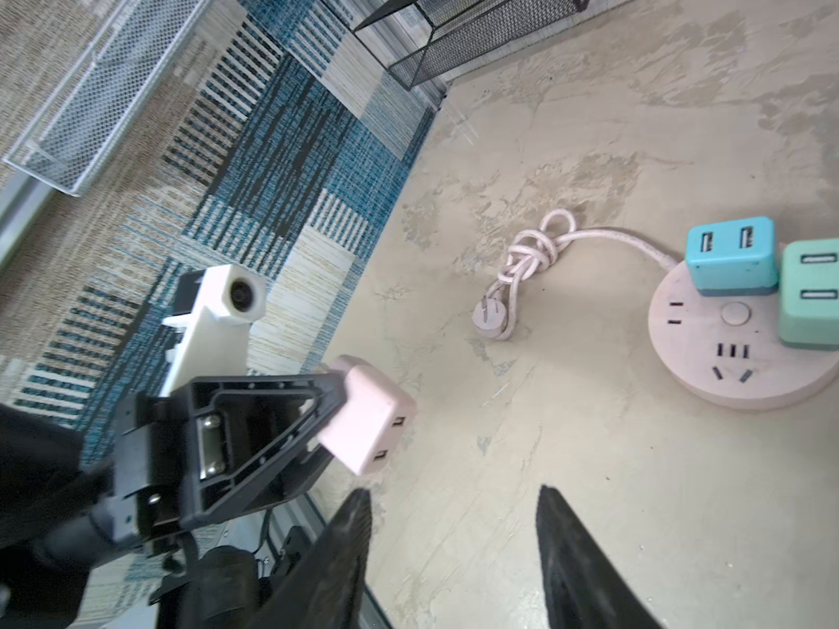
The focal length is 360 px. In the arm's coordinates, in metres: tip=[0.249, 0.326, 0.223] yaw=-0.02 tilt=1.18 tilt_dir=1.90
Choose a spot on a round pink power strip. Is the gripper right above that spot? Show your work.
Round pink power strip: at (717, 344)
Spot straight below the gripper: (658, 539)
Error right in the image ≈ 0.071 m
Error up in the image ≈ 0.095 m
Image right, in the arm's axes = (cos(yaw), sin(yaw)) = (cos(-0.02), sin(-0.02)) = (1.000, -0.020)
Image up, in the arm's axes = (-sin(yaw), cos(yaw)) = (0.020, 1.000)
Move = error right × image right + error up × image up = 0.071 × (1.000, -0.020) + 0.095 × (0.020, 1.000) = (0.073, 0.094) m
Target = tip + move = (0.249, 0.326) + (0.073, 0.094) = (0.322, 0.420) m
Distance to move = √(0.073² + 0.094²) = 0.119 m
Lined up (within 0.02 m)? 0.119 ≥ 0.02, so no
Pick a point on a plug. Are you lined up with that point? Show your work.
Plug: at (730, 250)
Spot straight below the gripper: (658, 539)
Error right in the image ≈ 0.095 m
Error up in the image ≈ 0.123 m
Image right, in the arm's axes = (cos(yaw), sin(yaw)) = (cos(-0.02), sin(-0.02)) = (1.000, -0.020)
Image up, in the arm's axes = (-sin(yaw), cos(yaw)) = (0.020, 1.000)
Move = error right × image right + error up × image up = 0.095 × (1.000, -0.020) + 0.123 × (0.020, 1.000) = (0.097, 0.121) m
Target = tip + move = (0.249, 0.326) + (0.097, 0.121) = (0.346, 0.447) m
Distance to move = √(0.097² + 0.121²) = 0.155 m
Lined up (within 0.02 m)? 0.155 ≥ 0.02, so no
